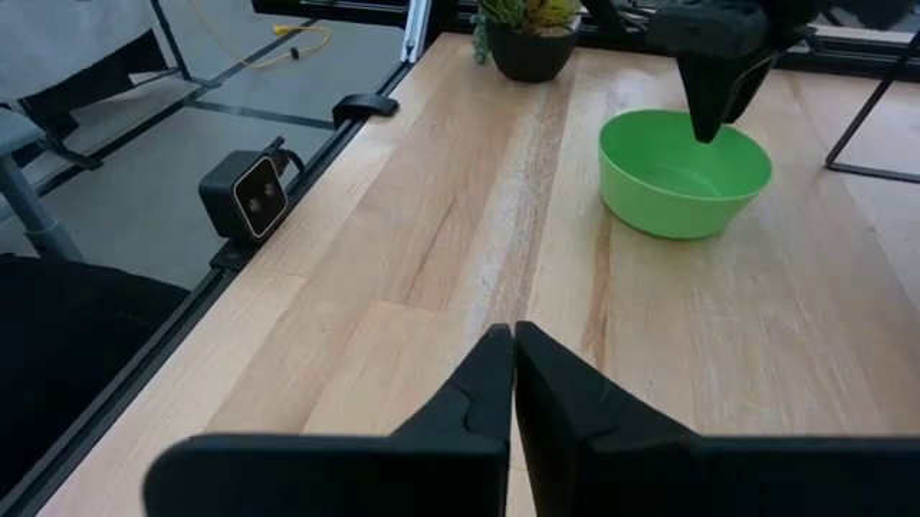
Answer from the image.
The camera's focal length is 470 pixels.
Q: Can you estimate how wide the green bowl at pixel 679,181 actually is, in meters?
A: It measures about 0.106 m.
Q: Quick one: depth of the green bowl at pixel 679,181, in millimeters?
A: It's about 361 mm away.
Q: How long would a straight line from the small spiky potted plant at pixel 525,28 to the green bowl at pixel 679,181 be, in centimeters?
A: ~21.2 cm
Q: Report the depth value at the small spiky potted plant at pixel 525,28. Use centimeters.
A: It's 44.5 cm away.
